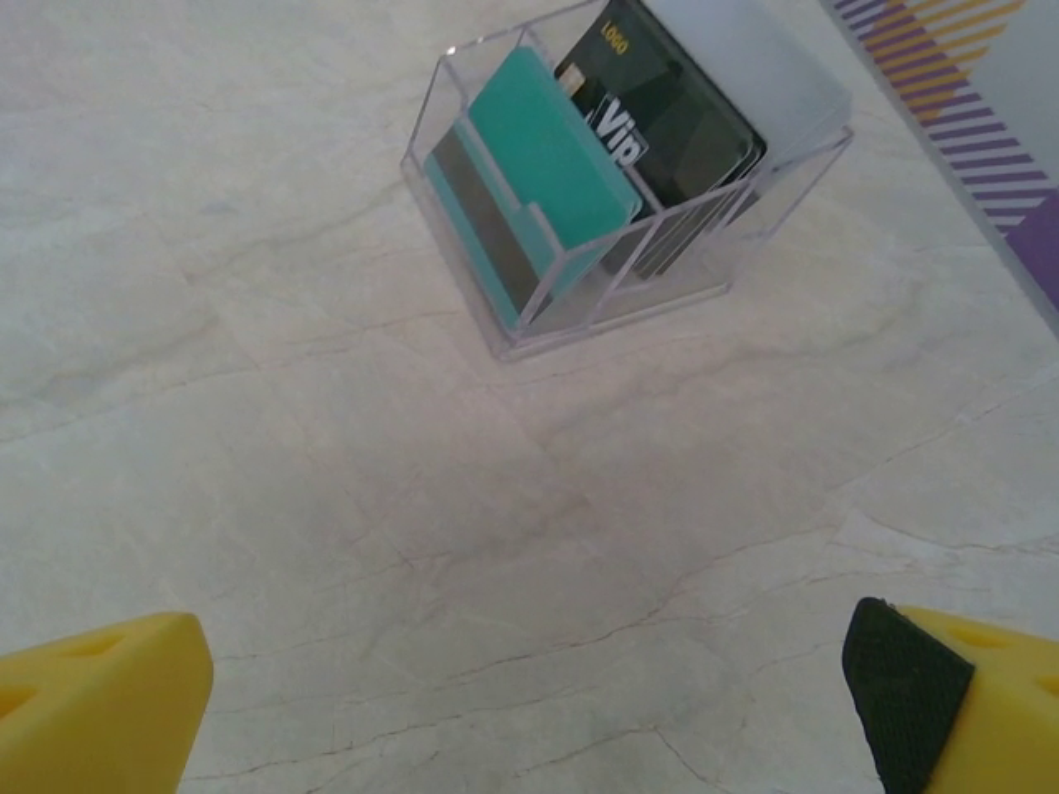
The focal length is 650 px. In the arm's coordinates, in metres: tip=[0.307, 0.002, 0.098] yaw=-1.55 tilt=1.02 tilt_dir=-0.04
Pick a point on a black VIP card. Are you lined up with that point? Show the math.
Black VIP card: at (656, 111)
Where the gripper would land if lowered vertically: (499, 714)
Offset right in the image ≈ 0.046 m
Offset up in the image ≈ 0.173 m
Image right, in the arm's axes = (cos(yaw), sin(yaw)) = (cos(-1.55), sin(-1.55)) = (0.021, -1.000)
Image up, in the arm's axes = (-sin(yaw), cos(yaw)) = (1.000, 0.021)
Move = offset right × image right + offset up × image up = 0.046 × (0.021, -1.000) + 0.173 × (1.000, 0.021) = (0.174, -0.042) m
New position = tip + move = (0.307, 0.002) + (0.174, -0.042) = (0.481, -0.040) m
Length of the move = √(0.174² + (-0.042)²) = 0.179 m
Lined up (within 0.02 m)? 0.179 ≥ 0.02, so no
